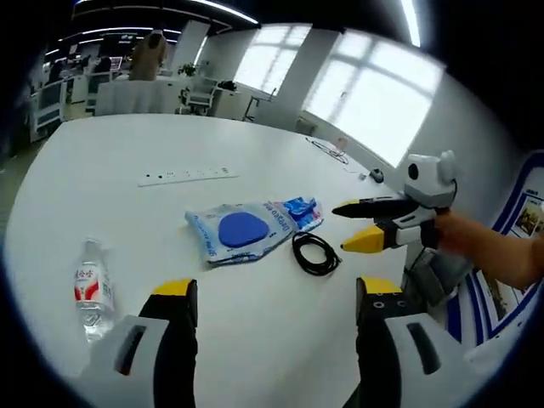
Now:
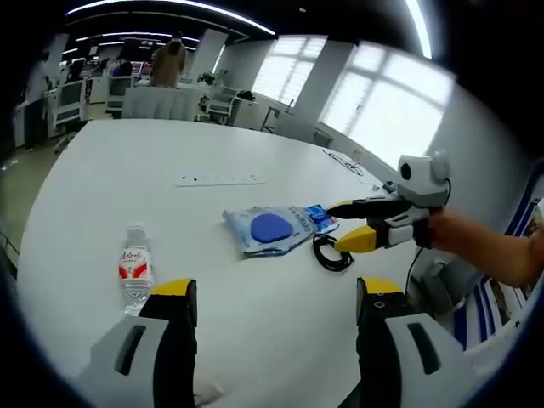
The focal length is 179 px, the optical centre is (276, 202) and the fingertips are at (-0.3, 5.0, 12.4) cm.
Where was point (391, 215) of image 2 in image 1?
[398, 215]
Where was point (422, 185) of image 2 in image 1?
[430, 186]
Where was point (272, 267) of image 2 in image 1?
[244, 276]
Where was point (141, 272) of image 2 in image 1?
[93, 293]
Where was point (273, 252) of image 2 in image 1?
[244, 259]
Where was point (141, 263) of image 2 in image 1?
[93, 283]
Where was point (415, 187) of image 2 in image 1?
[422, 187]
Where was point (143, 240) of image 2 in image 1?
[100, 252]
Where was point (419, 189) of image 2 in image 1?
[426, 189]
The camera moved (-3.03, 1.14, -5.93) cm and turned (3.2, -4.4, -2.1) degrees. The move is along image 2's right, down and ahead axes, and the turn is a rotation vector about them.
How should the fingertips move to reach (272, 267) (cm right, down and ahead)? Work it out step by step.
Same point in image 1: (244, 276)
Lens distortion: too large to triangulate
Depth ≈ 33.2 cm
Right of the camera ≈ -0.9 cm
Down from the camera ≈ 12.7 cm
From the fingertips = (right, down, depth) - fingertips = (-0.9, 12.7, 33.2) - (-0.3, 5.0, 12.4) = (-0.6, 7.7, 20.8) cm
Would closing now pinch that exact spot? no
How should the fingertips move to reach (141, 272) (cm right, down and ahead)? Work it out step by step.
Same point in image 1: (93, 293)
Lens distortion: too large to triangulate
Depth ≈ 16.4 cm
Right of the camera ≈ -16.9 cm
Down from the camera ≈ 8.9 cm
From the fingertips = (right, down, depth) - fingertips = (-16.9, 8.9, 16.4) - (-0.3, 5.0, 12.4) = (-16.6, 3.9, 4.0) cm
Would closing now pinch that exact spot? no
